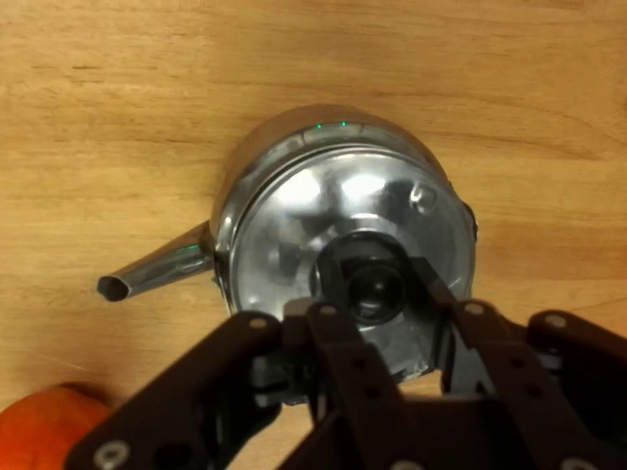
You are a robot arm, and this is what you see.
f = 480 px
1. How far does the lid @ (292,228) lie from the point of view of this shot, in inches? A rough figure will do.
Approx. 7 inches.
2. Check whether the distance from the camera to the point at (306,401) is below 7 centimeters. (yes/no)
No.
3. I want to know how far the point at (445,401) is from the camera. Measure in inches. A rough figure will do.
Approx. 4 inches.
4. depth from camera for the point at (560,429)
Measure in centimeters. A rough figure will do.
Approx. 8 centimeters.
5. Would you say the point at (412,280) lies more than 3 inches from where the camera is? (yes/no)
Yes.
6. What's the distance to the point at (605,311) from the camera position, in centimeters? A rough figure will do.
Approx. 33 centimeters.
